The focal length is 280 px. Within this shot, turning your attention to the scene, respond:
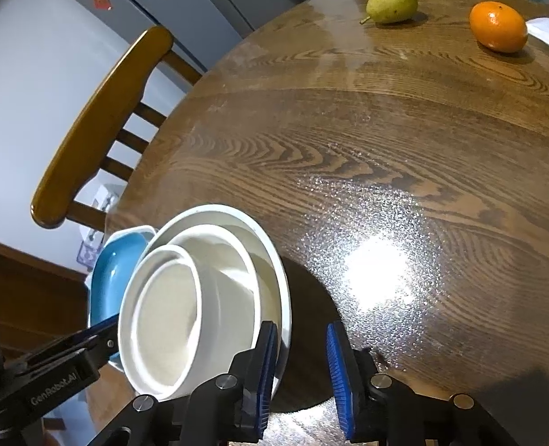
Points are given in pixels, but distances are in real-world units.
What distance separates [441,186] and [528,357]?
0.393ft

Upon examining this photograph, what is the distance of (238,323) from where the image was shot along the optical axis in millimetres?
123

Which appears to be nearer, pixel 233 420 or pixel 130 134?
pixel 233 420

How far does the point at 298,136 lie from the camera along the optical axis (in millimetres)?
239

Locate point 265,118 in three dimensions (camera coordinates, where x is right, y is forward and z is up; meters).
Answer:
(-0.011, 0.275, 0.110)

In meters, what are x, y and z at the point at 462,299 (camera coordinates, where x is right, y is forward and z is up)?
(0.104, 0.123, -0.040)

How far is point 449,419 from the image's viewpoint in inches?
1.99

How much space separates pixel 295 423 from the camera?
0.140 meters

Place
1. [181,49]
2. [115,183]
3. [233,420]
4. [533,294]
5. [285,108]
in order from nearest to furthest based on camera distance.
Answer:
[233,420], [533,294], [285,108], [181,49], [115,183]

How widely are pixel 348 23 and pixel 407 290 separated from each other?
349 millimetres

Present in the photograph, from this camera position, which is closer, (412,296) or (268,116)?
(412,296)

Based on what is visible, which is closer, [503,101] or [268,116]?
[503,101]

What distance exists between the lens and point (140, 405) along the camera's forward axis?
0.060 m

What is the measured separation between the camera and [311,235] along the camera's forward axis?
7.49 inches

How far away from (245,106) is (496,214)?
279 mm

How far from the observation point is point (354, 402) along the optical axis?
64 millimetres

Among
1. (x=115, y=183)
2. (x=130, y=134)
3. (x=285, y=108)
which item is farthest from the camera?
(x=115, y=183)

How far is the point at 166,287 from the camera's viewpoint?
0.530 feet

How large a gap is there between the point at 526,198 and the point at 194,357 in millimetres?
208

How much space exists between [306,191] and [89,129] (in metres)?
0.461

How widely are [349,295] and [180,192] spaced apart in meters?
0.223

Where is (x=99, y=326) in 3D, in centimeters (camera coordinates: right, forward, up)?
(-14.0, 17.4, -7.4)

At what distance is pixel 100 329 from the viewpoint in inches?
6.53
